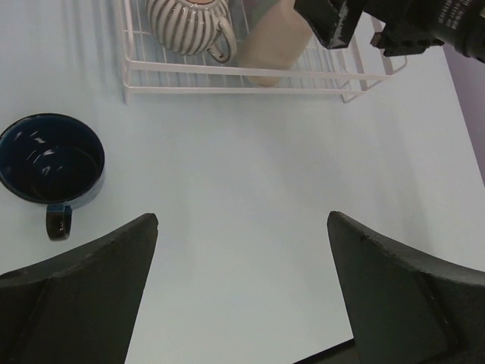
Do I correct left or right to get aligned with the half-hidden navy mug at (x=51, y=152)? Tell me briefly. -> Hmm, left.
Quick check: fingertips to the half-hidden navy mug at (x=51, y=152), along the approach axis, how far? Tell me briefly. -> Estimated 6.4in.
